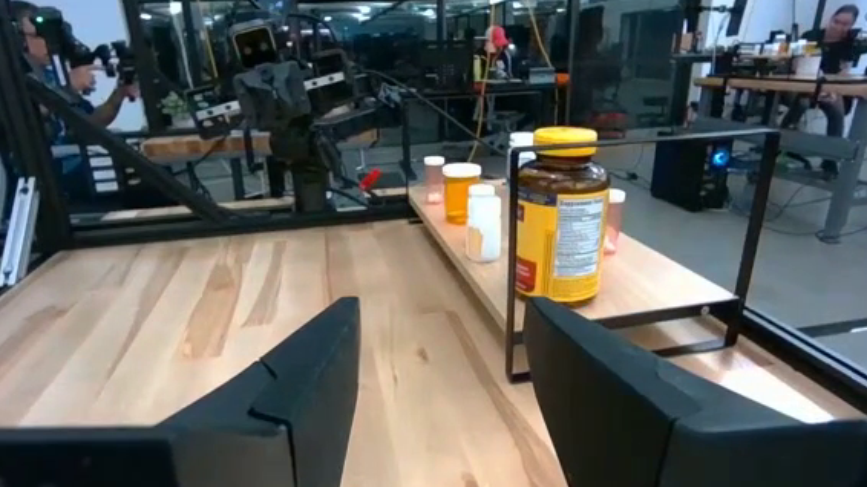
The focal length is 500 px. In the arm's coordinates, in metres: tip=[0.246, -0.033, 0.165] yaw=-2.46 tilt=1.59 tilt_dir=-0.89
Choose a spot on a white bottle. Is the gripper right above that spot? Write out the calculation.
White bottle: at (483, 228)
Where the gripper would land: below the picture
Gap right in the picture: about 0.055 m
Gap up in the picture: about 0.358 m
Picture right, in the arm's axes = (cos(yaw), sin(yaw)) = (cos(-2.46), sin(-2.46)) = (-0.777, -0.630)
Picture up, in the arm's axes = (-sin(yaw), cos(yaw)) = (0.630, -0.777)
Move = gap right * picture right + gap up * picture up = 0.055 * (-0.777, -0.630) + 0.358 * (0.630, -0.777) = (0.183, -0.313) m
New position = tip + move = (0.246, -0.033) + (0.183, -0.313) = (0.429, -0.346) m
Length of the move = sqrt(0.183^2 + (-0.313)^2) = 0.363 m
Lined up (within 0.02 m)? 0.363 >= 0.02, so no
